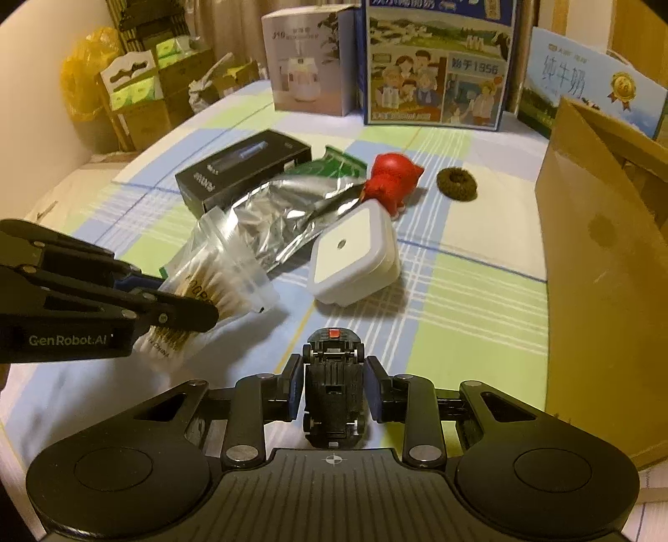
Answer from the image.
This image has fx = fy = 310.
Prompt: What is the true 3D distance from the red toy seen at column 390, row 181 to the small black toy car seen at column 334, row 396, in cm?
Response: Approximately 20.1 centimeters

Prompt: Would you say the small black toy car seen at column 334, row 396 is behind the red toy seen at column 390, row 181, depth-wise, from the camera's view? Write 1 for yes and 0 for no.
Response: 0

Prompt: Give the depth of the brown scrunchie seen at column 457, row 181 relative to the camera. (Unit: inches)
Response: Approximately 11.9 inches

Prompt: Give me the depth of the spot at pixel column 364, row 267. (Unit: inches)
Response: Approximately 7.1 inches

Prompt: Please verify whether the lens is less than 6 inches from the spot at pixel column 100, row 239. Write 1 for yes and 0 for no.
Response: 0

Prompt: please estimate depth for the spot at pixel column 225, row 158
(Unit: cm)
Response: Approximately 28.9 centimeters

